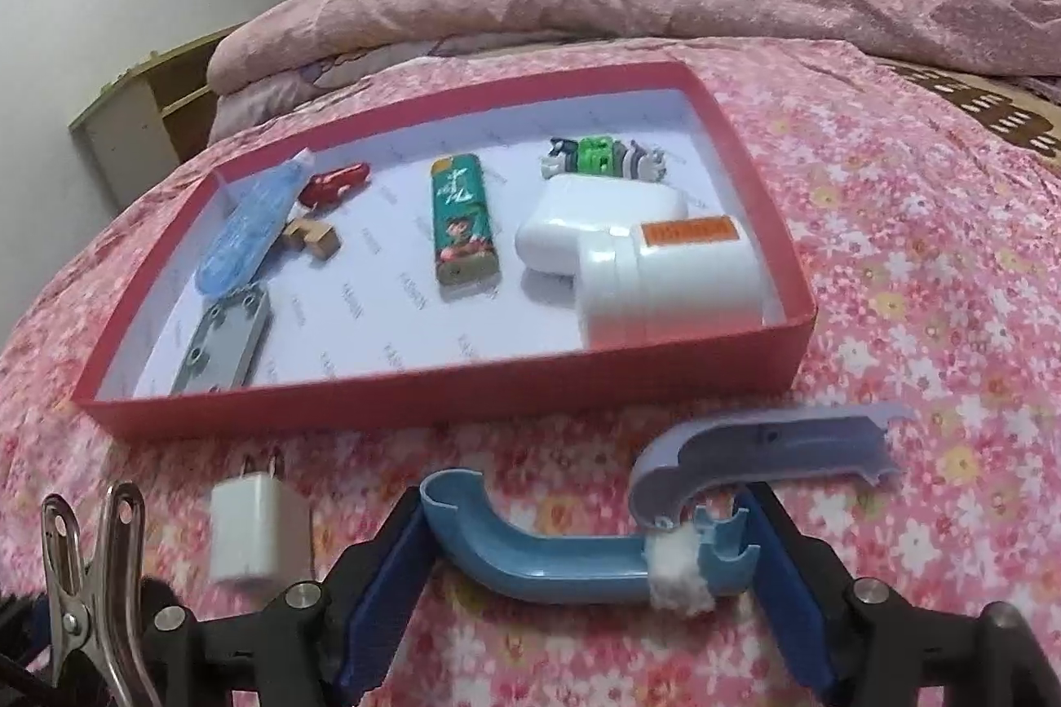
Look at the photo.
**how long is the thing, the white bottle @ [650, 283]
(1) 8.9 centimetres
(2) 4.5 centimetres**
(2) 4.5 centimetres

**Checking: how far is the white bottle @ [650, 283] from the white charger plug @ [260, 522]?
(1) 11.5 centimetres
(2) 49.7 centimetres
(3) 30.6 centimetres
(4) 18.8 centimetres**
(1) 11.5 centimetres

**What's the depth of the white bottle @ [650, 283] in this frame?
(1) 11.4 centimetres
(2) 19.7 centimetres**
(1) 11.4 centimetres

